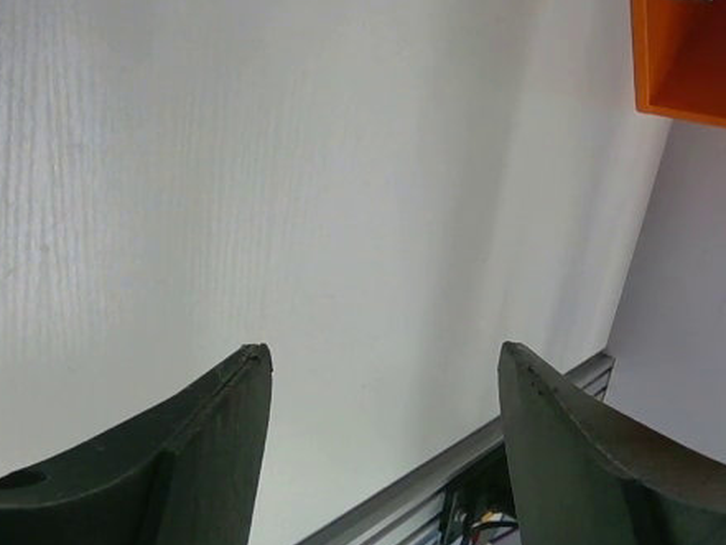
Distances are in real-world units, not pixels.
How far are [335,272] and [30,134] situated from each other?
0.576 feet

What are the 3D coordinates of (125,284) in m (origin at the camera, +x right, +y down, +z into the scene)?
(-0.093, 0.005, 0.254)

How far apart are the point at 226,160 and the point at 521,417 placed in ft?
0.62

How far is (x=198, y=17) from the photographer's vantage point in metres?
0.24

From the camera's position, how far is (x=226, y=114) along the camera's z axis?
0.26 m

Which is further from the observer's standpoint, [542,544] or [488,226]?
[488,226]

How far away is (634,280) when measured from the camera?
827 millimetres

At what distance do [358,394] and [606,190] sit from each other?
37.5 centimetres

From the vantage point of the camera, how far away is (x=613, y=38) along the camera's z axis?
0.54m

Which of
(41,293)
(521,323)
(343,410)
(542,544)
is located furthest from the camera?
(521,323)

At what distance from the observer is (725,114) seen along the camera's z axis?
1.904ft

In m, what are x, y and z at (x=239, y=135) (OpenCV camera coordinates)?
(-0.052, -0.057, 0.272)

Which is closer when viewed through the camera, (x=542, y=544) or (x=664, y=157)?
(x=542, y=544)

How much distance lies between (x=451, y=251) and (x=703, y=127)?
474 mm

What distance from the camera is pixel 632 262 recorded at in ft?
2.70

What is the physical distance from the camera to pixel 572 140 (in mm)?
536

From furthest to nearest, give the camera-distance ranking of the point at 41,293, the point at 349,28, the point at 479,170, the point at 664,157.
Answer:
1. the point at 664,157
2. the point at 479,170
3. the point at 349,28
4. the point at 41,293

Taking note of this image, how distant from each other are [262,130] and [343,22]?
2.59 inches

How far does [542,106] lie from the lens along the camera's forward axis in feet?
1.55

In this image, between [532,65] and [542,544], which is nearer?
[542,544]

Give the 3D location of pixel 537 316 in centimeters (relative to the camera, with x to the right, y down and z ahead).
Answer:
(16.6, 4.2, 60.7)

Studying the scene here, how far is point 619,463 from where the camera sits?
0.257 feet
